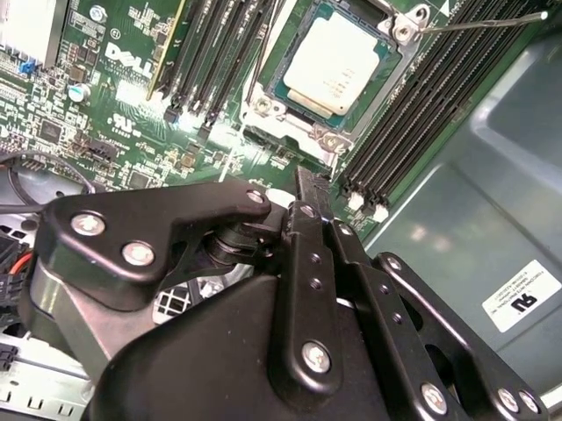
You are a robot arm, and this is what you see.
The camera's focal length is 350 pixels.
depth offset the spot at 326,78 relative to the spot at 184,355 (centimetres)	13.4
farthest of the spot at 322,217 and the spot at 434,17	spot at 434,17
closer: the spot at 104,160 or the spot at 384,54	spot at 384,54
